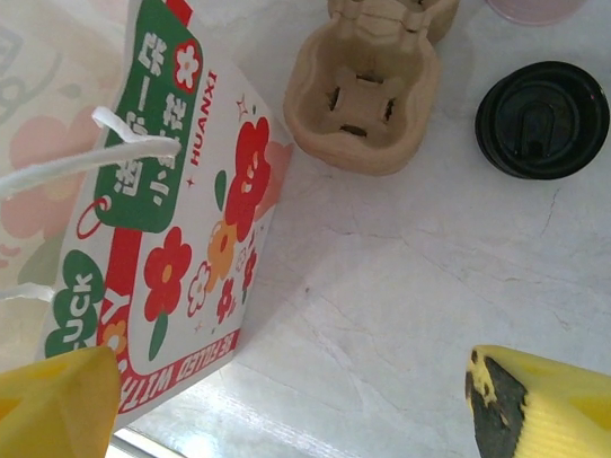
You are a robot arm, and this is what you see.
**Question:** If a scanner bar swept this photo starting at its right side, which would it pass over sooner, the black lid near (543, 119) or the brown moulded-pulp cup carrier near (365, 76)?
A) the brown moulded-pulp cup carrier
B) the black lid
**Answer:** B) the black lid

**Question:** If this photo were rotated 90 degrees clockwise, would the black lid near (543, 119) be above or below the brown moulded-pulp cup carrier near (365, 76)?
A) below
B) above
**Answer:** A) below

